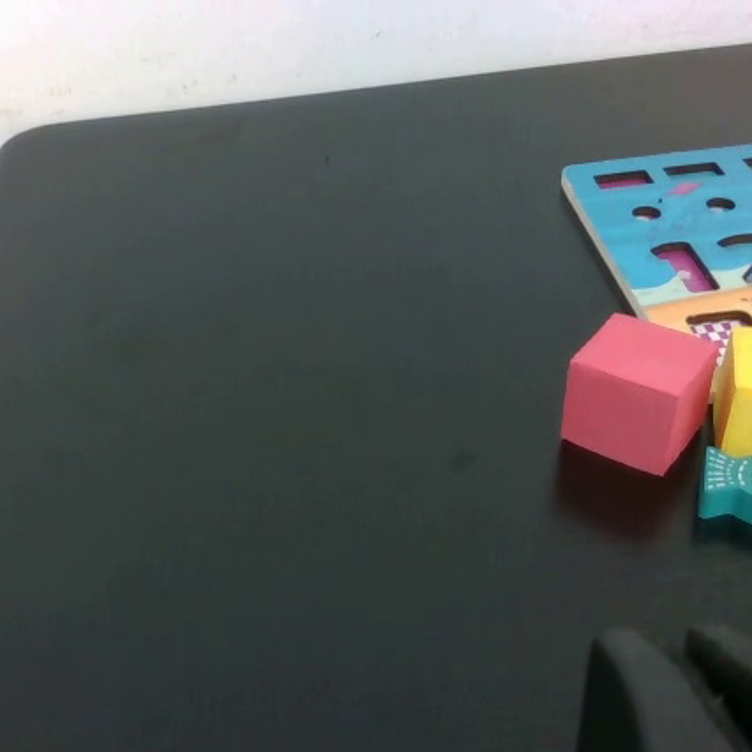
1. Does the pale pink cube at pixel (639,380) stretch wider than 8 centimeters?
nope
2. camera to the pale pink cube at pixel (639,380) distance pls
34.4 centimeters
